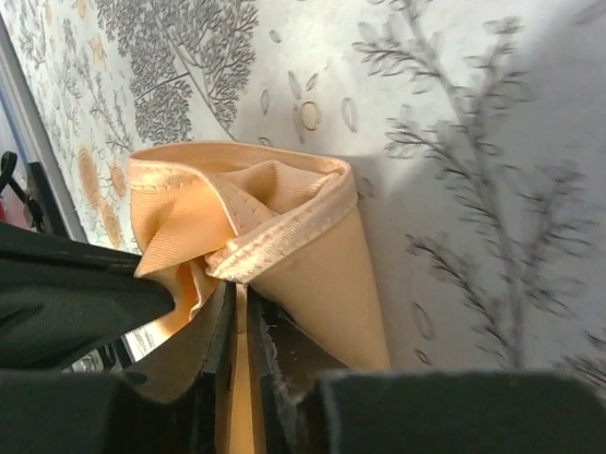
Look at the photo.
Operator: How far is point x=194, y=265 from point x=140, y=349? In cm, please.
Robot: 18.9cm
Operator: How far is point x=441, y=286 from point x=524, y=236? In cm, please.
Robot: 2.2cm
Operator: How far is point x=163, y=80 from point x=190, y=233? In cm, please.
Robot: 8.9cm
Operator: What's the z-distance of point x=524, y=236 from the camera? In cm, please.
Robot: 9.1cm
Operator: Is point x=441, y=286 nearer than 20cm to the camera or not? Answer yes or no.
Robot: yes
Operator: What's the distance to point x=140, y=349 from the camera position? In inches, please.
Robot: 11.5in
